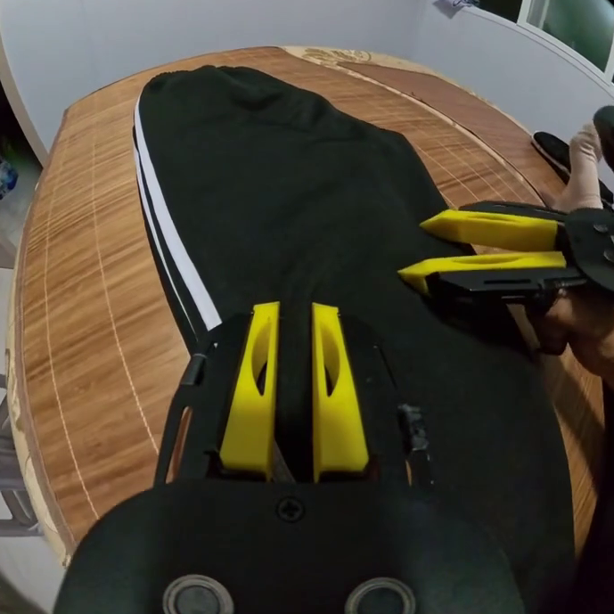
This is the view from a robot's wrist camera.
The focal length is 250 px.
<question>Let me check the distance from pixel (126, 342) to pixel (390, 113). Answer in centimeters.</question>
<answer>Approximately 63.9 cm</answer>
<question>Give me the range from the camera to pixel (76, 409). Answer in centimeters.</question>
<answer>Approximately 14.4 cm</answer>
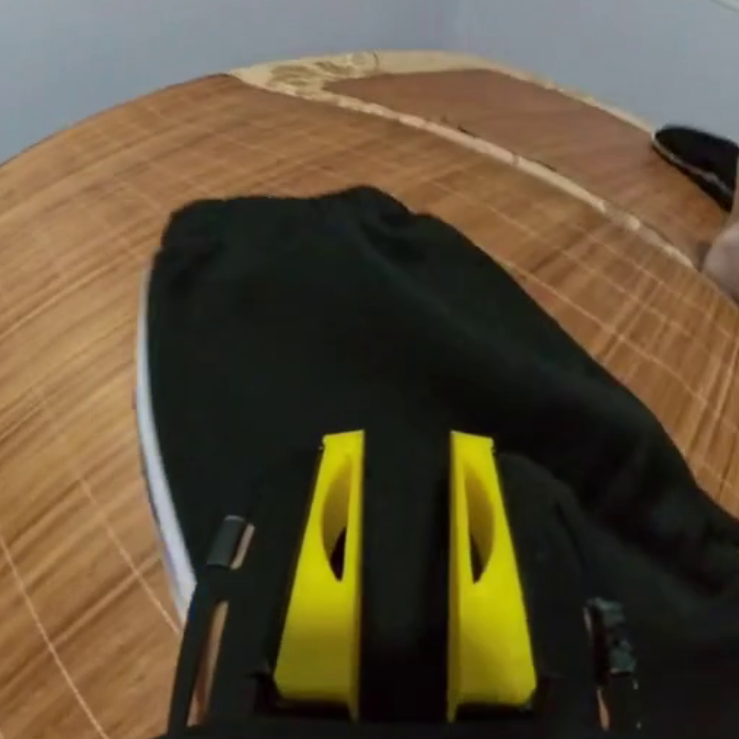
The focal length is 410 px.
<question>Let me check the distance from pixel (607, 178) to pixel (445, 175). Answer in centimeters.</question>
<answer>Approximately 33.1 cm</answer>
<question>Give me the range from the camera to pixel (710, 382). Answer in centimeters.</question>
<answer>Approximately 33.2 cm</answer>
